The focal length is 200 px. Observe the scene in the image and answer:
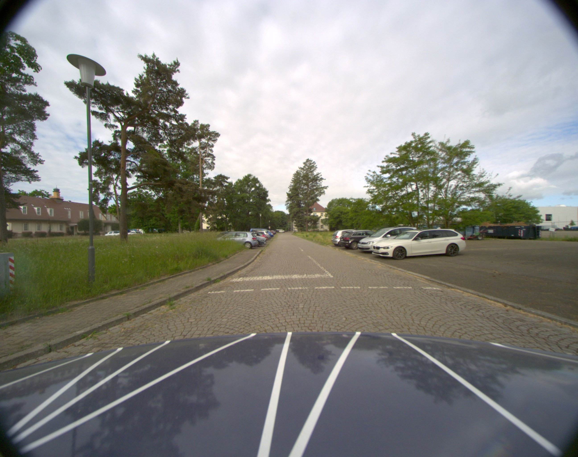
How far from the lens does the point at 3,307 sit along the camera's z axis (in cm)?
363

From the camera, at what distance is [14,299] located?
12.2 feet

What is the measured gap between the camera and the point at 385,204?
20.3m

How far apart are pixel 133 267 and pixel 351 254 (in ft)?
38.8

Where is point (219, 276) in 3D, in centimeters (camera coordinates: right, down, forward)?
(-258, 164, 736)

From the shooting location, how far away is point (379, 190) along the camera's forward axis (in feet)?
63.0

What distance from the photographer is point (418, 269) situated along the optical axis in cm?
837

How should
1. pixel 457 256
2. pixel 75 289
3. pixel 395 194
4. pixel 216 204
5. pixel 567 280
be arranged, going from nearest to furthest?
pixel 75 289 → pixel 567 280 → pixel 457 256 → pixel 395 194 → pixel 216 204

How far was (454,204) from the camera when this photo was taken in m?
18.9

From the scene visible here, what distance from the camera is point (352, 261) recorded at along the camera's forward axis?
10.6 metres

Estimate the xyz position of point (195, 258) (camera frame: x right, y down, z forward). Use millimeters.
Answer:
(-4003, 1177, 8578)

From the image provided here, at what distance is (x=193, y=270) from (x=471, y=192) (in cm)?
2319

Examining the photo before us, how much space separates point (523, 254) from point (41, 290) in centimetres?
1832

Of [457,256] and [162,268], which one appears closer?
[162,268]

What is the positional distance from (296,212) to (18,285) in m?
76.5

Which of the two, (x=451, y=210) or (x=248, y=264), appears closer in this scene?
(x=248, y=264)

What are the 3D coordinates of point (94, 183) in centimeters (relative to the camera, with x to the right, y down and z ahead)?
(-4827, -1171, 5010)

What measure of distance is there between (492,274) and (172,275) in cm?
1094

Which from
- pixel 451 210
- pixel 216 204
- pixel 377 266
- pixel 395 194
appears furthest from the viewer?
pixel 216 204

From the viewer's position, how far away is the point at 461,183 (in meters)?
21.3

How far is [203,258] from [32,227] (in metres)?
117

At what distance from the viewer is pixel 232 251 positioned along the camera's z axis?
483 inches

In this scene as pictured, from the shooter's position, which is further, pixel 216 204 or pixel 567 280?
pixel 216 204
